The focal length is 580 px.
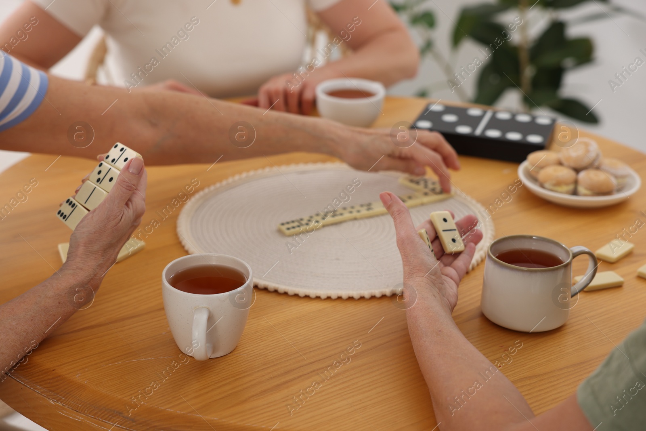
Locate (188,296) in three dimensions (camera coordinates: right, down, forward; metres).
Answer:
(-0.16, 0.09, 0.68)

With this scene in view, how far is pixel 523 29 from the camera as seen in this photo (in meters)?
2.60

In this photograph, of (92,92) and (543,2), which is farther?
(543,2)

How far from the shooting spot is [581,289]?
2.59 ft

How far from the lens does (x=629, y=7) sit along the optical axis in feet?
9.16

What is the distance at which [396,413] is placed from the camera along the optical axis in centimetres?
64

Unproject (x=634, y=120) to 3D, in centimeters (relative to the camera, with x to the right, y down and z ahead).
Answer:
(160, -48, 299)

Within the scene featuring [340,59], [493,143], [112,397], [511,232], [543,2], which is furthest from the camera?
[543,2]

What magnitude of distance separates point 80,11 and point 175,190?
65cm

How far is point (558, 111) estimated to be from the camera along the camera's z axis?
2.62 m

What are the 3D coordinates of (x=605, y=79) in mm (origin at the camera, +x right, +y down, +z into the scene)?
(1455, -702, 3018)

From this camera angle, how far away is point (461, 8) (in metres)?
2.65

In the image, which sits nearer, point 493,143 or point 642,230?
point 642,230

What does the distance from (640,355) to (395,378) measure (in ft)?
0.90

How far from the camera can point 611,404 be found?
506 mm

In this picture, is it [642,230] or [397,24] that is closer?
[642,230]

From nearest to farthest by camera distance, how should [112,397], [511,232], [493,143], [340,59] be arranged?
[112,397]
[511,232]
[493,143]
[340,59]

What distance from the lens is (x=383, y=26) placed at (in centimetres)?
178

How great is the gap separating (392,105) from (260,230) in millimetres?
744

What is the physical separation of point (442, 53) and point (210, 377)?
302 centimetres

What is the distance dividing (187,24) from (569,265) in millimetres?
1243

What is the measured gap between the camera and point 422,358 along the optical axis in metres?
0.68

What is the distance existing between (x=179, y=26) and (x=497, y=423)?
1.36 metres
